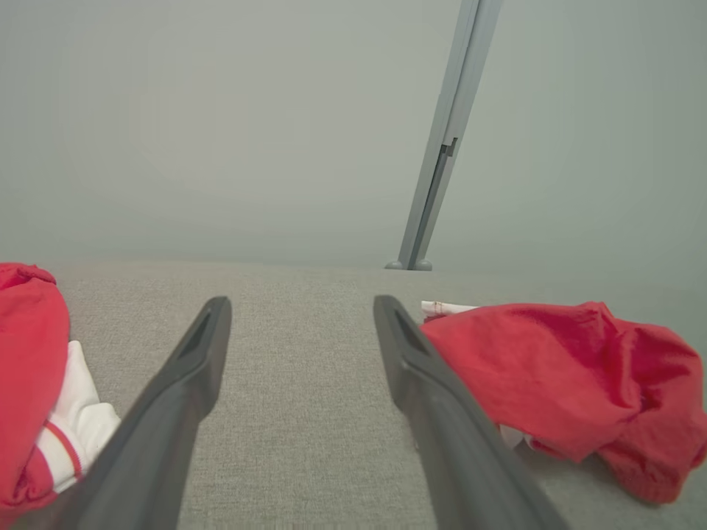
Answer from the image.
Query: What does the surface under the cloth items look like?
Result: It is a flat, plain grey surface with a fine, fabric-like texture.
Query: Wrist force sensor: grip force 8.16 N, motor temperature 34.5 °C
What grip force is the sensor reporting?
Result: The sensor reports a grip force of 8.16 N.
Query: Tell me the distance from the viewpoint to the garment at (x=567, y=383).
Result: 23.8 cm.
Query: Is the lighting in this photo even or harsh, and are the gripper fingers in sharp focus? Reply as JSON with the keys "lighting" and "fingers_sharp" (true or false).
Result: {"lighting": "even", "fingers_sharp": false}
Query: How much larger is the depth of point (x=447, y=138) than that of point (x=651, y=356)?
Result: 47.7 cm.
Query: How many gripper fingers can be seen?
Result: Two fingers
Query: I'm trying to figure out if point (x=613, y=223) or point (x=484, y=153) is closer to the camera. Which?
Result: Point (x=484, y=153).
